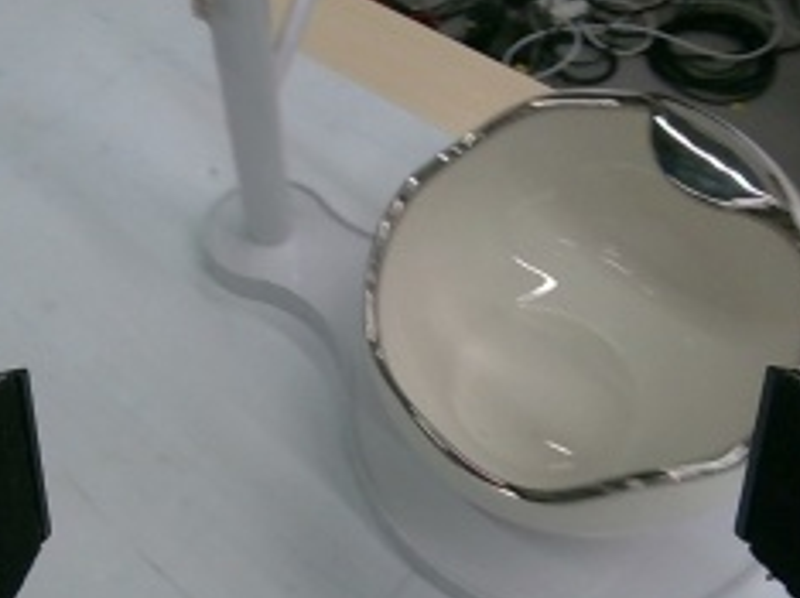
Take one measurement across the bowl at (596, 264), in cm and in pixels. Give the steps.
Real size: about 12.3 cm
Opposite edges: (456, 486), (718, 119)
Apparent size = sqrt((718 - 456)^2 + (486 - 119)^2) = 451 px
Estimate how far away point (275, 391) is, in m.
0.301
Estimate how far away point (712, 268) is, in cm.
22.4
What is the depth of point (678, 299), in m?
0.250
